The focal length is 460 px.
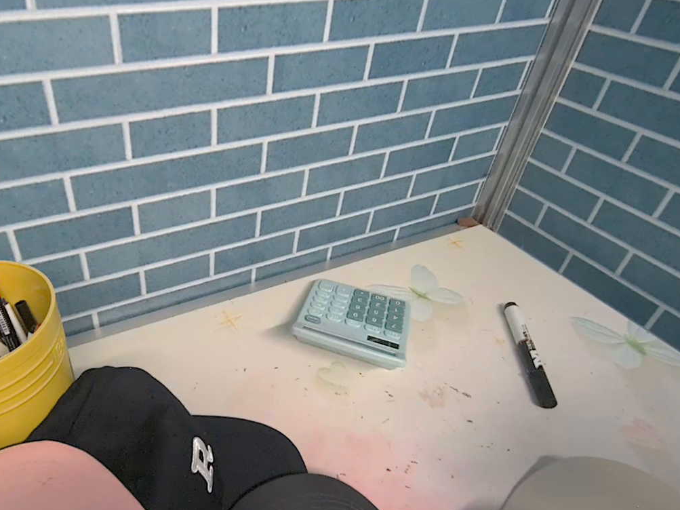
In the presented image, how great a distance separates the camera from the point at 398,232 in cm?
77.2

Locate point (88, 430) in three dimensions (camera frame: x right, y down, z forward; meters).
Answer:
(-0.177, 0.116, 0.281)

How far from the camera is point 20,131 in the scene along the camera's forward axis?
0.344 metres

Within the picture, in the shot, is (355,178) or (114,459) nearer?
(114,459)

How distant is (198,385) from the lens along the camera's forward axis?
1.423ft

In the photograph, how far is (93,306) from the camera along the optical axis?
1.556 feet

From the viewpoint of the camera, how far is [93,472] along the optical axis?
25.8 centimetres

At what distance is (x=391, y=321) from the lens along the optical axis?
54.7cm

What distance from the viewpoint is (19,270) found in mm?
309

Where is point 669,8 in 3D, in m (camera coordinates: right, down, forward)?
(0.346, -0.250, 0.642)

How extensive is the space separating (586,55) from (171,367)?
0.643 m

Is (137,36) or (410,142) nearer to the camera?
(137,36)

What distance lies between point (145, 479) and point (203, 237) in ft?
1.027

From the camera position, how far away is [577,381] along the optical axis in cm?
56.5

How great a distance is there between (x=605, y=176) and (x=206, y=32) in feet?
1.827

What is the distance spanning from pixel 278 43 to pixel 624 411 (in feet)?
1.643

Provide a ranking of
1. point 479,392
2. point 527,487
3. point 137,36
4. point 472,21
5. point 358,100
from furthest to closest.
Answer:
point 472,21
point 358,100
point 479,392
point 527,487
point 137,36

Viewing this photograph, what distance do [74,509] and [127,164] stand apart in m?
0.300

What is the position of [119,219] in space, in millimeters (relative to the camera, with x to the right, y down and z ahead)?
(-232, -36, 444)

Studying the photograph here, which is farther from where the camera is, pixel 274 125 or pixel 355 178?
pixel 355 178

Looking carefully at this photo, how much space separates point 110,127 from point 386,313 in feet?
1.174

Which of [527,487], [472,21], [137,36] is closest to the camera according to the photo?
[137,36]

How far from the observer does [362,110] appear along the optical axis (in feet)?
1.948
